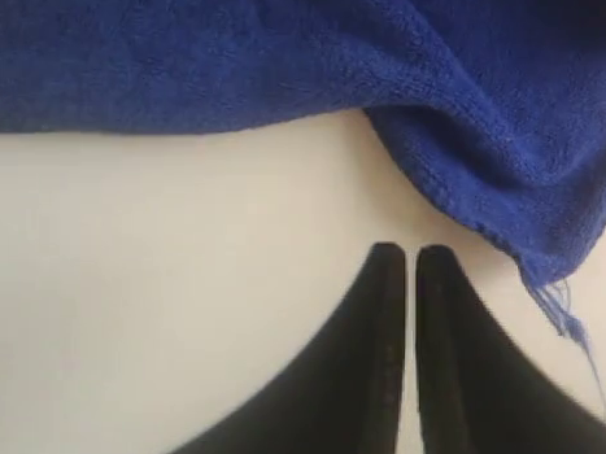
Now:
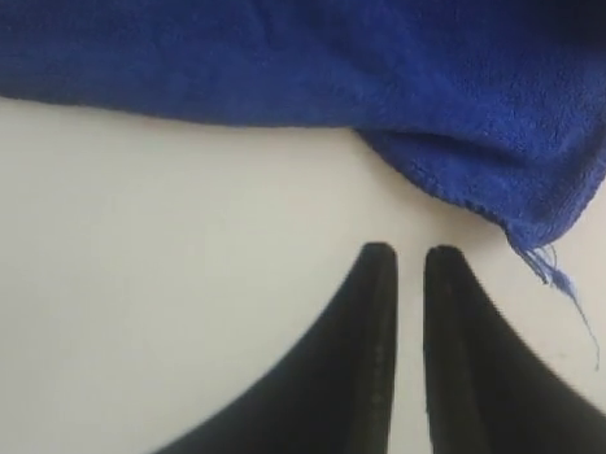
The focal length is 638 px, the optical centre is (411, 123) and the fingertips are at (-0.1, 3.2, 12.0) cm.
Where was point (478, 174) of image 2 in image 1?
[487, 191]
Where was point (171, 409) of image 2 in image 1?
out of view
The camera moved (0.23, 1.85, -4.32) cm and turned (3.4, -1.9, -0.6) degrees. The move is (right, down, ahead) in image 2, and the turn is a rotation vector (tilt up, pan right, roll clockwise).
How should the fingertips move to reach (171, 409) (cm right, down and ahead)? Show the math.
Match in image 1: out of view, so can't triangulate
Depth ≈ 22.7 cm
Right of the camera ≈ -8.4 cm
Down from the camera ≈ 10.1 cm
Offset = (right, down, depth) − fingertips = (-8.4, 10.1, 22.7) − (-0.1, 3.2, 12.0) = (-8.3, 6.9, 10.7) cm
Between the fingers? no
